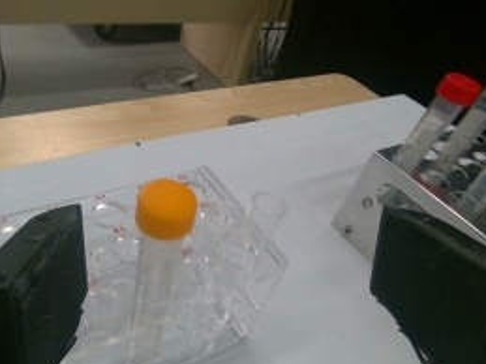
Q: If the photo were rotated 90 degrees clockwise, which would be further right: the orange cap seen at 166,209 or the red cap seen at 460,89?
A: the red cap
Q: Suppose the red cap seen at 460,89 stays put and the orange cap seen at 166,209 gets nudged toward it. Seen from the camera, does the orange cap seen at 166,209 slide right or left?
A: right
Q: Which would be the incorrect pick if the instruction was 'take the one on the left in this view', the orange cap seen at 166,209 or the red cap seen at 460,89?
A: the red cap
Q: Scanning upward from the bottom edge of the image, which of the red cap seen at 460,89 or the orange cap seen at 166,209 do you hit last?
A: the red cap
